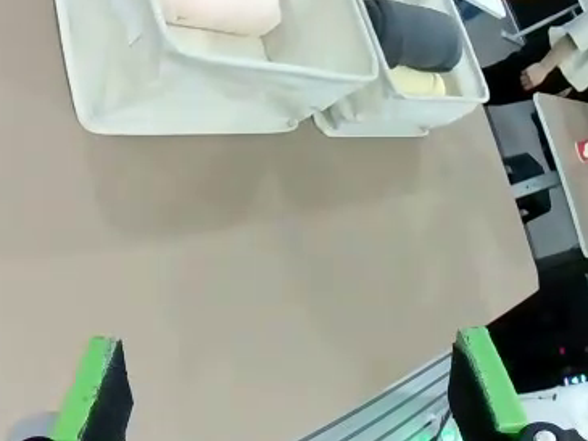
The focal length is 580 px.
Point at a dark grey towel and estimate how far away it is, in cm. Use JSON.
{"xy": [419, 39], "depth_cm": 70.2}
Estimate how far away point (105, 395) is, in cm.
11.8
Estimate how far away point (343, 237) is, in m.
0.67
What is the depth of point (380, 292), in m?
0.69
